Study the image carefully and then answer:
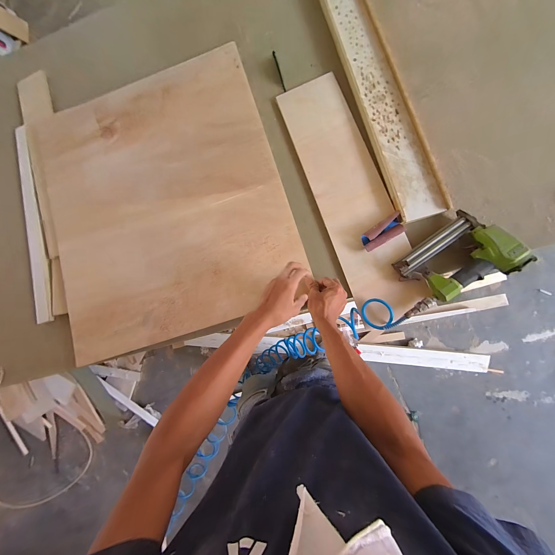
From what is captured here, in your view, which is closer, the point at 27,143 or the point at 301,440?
the point at 301,440

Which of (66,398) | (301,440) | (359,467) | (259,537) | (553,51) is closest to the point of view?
(259,537)

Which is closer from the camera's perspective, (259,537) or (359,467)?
(259,537)

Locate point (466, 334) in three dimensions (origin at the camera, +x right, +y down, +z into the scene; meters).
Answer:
(0.962, 0.290, 1.194)

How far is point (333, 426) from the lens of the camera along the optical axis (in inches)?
13.38

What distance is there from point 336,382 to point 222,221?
0.484m

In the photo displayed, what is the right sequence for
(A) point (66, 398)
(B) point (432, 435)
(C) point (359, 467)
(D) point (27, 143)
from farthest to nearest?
(A) point (66, 398)
(B) point (432, 435)
(D) point (27, 143)
(C) point (359, 467)

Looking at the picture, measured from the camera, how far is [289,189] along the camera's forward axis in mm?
646

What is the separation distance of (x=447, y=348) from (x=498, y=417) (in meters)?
0.361

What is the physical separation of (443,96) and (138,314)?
98.6 cm

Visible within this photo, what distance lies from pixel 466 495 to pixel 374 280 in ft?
1.293

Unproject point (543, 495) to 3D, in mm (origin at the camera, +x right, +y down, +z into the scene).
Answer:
(1154, 944, 1019)

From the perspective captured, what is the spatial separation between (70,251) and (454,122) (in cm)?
109.6

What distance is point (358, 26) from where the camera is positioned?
2.110ft

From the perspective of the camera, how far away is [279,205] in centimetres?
62.5

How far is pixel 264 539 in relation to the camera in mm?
213

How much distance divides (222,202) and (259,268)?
0.219 meters

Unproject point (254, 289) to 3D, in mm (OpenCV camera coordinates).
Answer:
(-58, 31, 604)

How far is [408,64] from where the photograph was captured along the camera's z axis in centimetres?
62.4

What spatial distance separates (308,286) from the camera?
0.575m

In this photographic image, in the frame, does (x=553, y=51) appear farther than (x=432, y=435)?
No

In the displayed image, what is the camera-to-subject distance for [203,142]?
69.3 cm

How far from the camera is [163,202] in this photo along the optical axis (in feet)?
2.229
